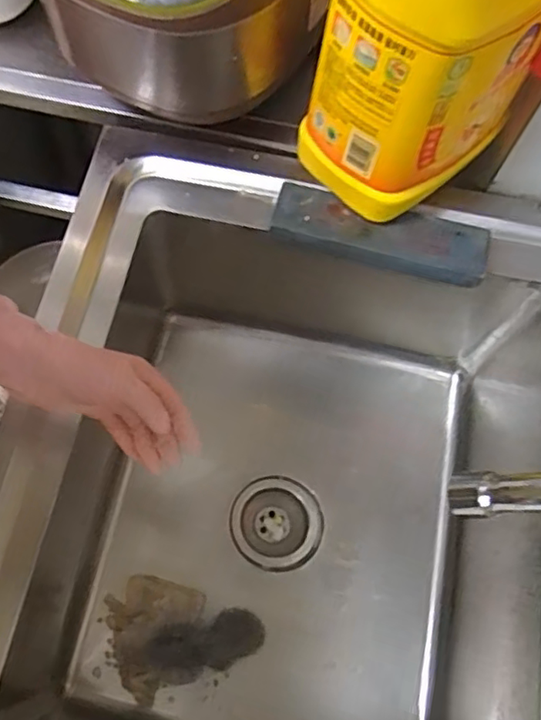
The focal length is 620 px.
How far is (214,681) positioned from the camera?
2.256ft

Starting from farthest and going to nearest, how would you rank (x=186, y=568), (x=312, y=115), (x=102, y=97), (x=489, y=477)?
(x=186, y=568) > (x=102, y=97) > (x=312, y=115) > (x=489, y=477)

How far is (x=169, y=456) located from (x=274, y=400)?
403 mm

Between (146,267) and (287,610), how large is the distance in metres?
0.45

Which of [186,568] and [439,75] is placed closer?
[439,75]

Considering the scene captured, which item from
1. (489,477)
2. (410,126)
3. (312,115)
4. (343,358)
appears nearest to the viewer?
(489,477)

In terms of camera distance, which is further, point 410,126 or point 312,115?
point 312,115

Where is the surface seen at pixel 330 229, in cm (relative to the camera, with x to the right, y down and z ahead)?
(5.2, -12.2, 59.3)

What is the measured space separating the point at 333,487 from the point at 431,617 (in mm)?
189

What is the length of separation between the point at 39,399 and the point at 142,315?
429 mm

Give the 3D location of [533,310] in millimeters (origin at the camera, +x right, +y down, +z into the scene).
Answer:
(270, -51, 682)

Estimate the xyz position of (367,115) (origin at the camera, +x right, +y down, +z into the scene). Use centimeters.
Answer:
(7.2, -19.3, 50.3)

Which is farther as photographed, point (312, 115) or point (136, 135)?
point (136, 135)

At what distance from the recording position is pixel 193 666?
64.6cm

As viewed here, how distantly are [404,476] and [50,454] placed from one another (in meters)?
0.44

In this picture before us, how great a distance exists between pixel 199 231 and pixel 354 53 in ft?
0.78

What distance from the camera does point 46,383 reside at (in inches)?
16.19

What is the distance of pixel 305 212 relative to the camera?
60.1 cm

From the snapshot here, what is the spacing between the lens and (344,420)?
859 mm

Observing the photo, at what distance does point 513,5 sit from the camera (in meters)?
0.45

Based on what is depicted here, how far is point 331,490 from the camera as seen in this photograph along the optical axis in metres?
0.82

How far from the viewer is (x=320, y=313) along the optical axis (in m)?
0.79

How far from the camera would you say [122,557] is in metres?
0.95
